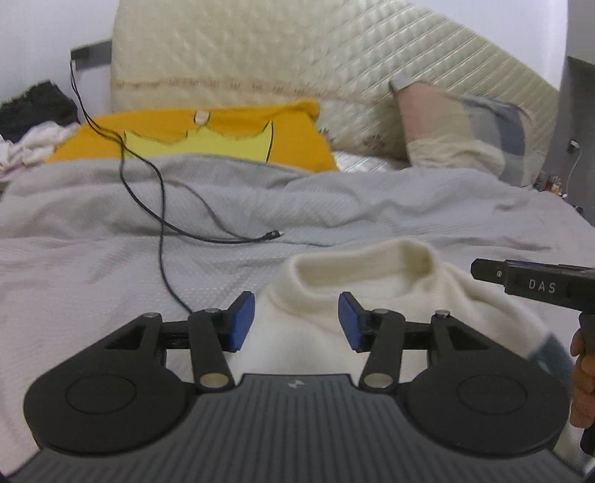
The depth of the headboard at (298, 48) is 611 mm.
The Euclidean distance from the headboard at (298, 48) to the spot at (367, 26) measures 219 mm.
The z-distance from the camera to the spot at (510, 255) is 360 mm.
The difference in camera distance, the spot at (367, 26) minus the spot at (388, 219), is 215 mm.
Measured from the camera, the farther of the spot at (416, 300) and the spot at (371, 208) is the spot at (371, 208).
The spot at (385, 54) sits 649 mm from the camera.
